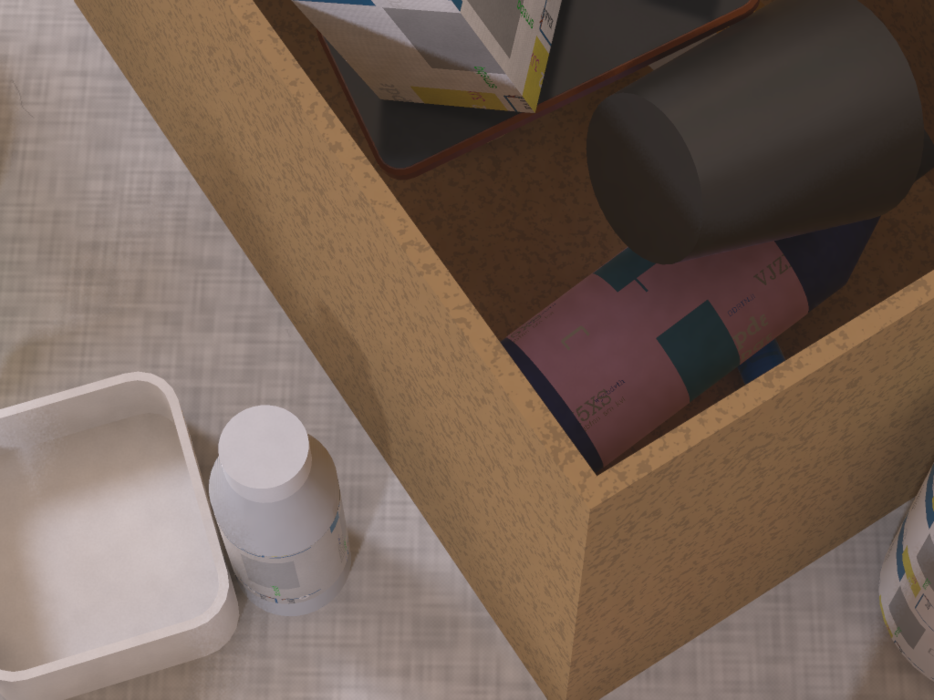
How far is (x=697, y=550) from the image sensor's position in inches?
26.10

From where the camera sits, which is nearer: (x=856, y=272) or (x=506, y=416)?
(x=506, y=416)

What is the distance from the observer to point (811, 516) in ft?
2.36

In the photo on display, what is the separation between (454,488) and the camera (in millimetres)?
709

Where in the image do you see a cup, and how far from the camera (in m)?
(760, 134), 0.663 m

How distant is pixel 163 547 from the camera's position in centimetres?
78.4

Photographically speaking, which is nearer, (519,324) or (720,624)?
(720,624)

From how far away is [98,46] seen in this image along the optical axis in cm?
88.5

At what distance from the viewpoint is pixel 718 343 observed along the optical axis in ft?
2.46

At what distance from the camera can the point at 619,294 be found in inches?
29.54

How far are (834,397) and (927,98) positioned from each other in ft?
0.81

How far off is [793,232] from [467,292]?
17.3 cm

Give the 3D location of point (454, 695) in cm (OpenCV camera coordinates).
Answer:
(-0.5, 12.8, 76.2)

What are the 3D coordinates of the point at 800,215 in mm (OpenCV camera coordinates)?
(111, -45, 685)

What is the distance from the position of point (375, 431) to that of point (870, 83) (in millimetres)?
233

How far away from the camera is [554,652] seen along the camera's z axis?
703 millimetres

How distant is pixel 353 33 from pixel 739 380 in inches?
9.47

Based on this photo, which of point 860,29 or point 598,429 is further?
point 598,429
